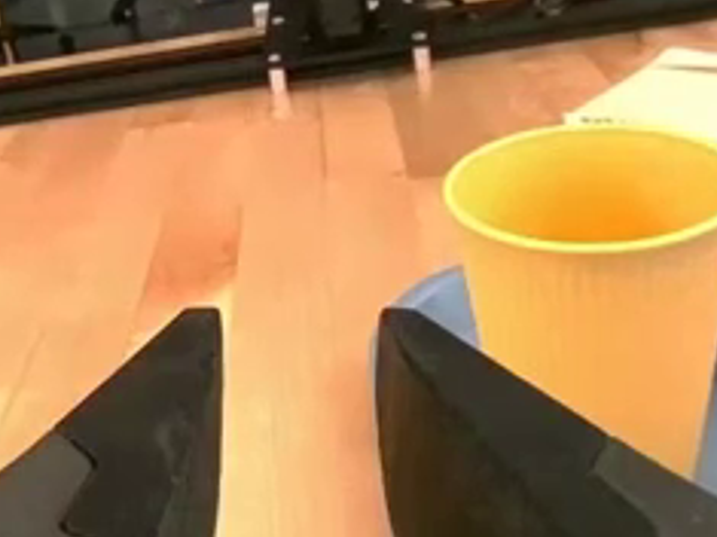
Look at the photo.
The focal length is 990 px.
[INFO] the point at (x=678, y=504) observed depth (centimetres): 7
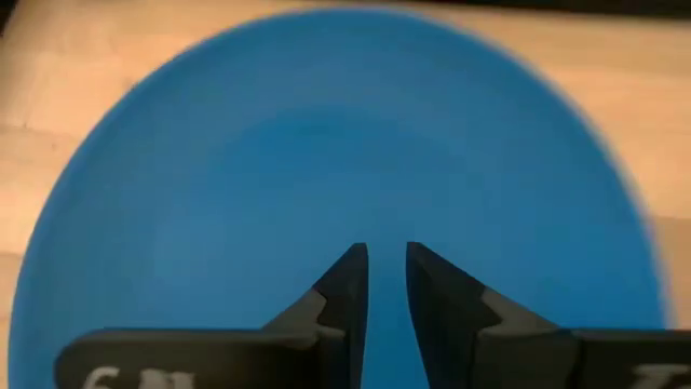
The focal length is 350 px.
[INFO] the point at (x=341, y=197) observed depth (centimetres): 16
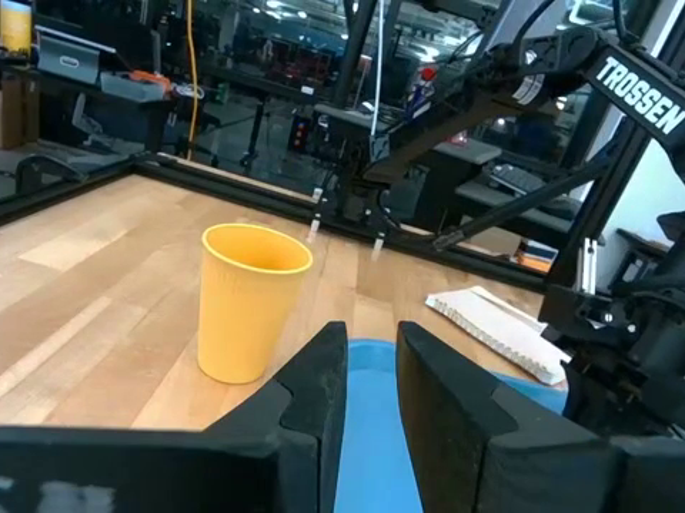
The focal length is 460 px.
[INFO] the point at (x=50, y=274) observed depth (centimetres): 45
